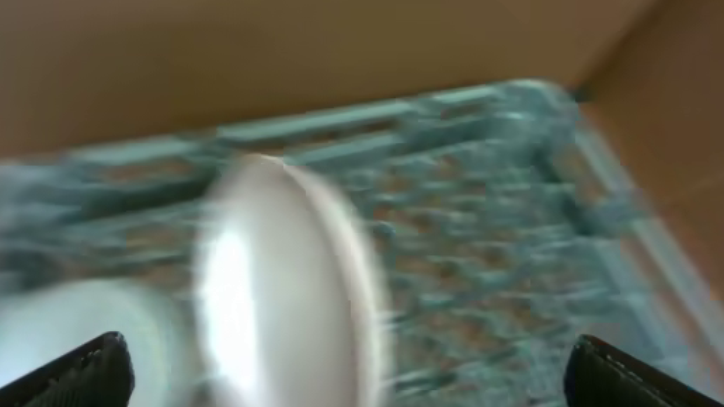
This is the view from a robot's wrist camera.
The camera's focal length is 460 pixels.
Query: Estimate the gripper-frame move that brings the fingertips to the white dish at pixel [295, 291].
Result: 34 mm to the left, then 107 mm down, then 166 mm forward.
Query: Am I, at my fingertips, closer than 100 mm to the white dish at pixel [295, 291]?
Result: No.
